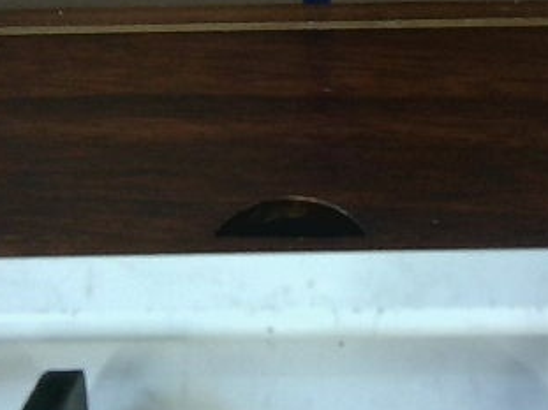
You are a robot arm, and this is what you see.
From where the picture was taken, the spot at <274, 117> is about 24.0 cm away.
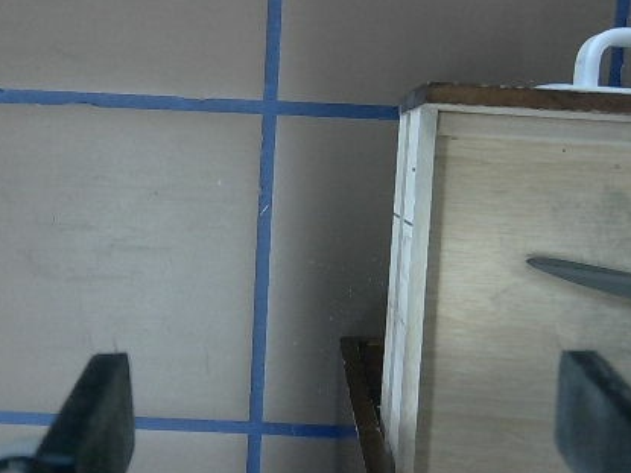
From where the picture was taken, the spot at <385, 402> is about 38.7 cm away.
